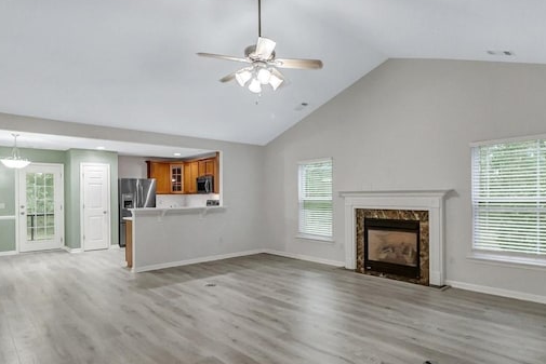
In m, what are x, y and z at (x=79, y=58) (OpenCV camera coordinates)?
(-2.25, -1.44, 4.18)

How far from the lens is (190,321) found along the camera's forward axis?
3628 millimetres

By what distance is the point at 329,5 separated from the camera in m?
3.70

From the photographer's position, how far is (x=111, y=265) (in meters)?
6.71

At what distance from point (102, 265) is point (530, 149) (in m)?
7.41

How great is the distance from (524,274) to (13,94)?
22.9 ft

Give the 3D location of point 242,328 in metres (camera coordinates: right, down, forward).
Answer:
(-0.30, 1.51, 3.36)

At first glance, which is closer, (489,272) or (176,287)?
(489,272)

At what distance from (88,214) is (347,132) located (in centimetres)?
658

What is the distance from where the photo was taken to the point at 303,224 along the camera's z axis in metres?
6.93

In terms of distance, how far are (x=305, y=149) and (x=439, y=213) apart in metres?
3.04

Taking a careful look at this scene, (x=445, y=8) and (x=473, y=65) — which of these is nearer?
(x=445, y=8)

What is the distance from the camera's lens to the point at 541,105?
3.80m

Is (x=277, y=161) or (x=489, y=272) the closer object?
(x=489, y=272)

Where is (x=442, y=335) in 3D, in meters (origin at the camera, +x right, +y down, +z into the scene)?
(1.63, 1.47, 2.97)

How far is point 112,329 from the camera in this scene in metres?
3.46

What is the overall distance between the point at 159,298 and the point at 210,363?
2038 mm

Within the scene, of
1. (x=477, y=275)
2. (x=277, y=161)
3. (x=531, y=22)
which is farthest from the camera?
(x=277, y=161)

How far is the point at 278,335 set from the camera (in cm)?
316

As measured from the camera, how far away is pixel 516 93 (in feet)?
13.1

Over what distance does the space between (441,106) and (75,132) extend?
18.8 ft

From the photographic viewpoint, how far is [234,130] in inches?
270

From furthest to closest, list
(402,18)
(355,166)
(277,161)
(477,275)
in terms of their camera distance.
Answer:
(277,161) > (355,166) > (477,275) > (402,18)
